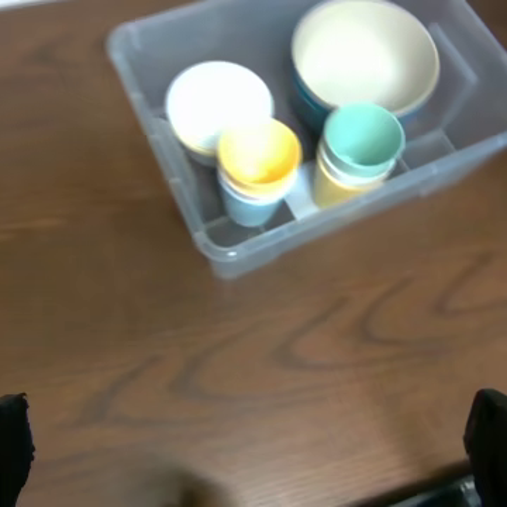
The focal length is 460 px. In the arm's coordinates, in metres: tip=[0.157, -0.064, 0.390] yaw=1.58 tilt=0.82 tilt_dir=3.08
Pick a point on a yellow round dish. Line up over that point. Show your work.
Yellow round dish: at (259, 148)
Going straight down, the gripper lands at: (209, 426)
Gap right in the picture ~ 0.039 m
Gap up in the picture ~ 0.255 m
Picture right, in the arm's axes = (cos(yaw), sin(yaw)) = (cos(1.58), sin(1.58)) = (-0.009, 1.000)
Picture up, in the arm's axes = (-sin(yaw), cos(yaw)) = (-1.000, -0.009)
Move = gap right * picture right + gap up * picture up = 0.039 * (-0.009, 1.000) + 0.255 * (-1.000, -0.009) = (-0.255, 0.037) m
Goal = tip + move = (0.157, -0.064) + (-0.255, 0.037) = (-0.098, -0.027) m
Distance to move = sqrt((-0.255)**2 + 0.037**2) = 0.258 m
Lined up before the move (within 0.02 m)? 0.258 >= 0.02, so no
